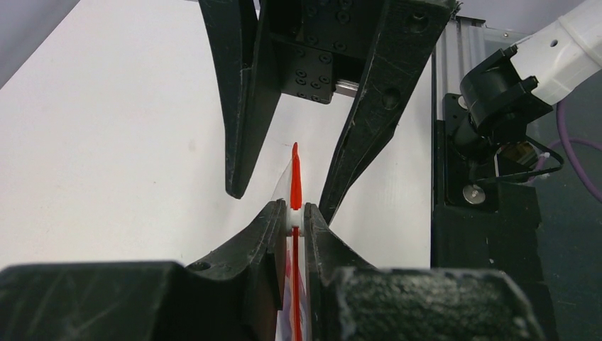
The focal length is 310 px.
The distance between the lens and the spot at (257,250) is 86 millimeters.
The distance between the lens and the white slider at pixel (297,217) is 141 millimeters.
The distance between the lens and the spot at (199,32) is 571 millimeters.
